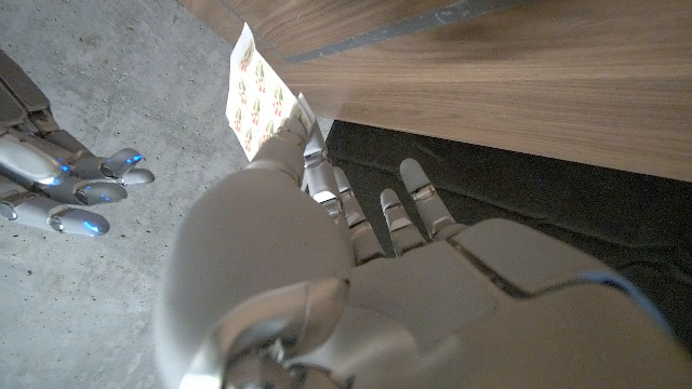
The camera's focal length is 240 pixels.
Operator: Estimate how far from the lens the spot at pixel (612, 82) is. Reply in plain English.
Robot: Around 215 mm.
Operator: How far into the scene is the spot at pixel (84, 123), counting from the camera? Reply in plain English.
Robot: 573 mm, roughly.
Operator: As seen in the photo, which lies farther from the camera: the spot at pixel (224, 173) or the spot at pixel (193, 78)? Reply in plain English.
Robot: The spot at pixel (224, 173) sits farther back.
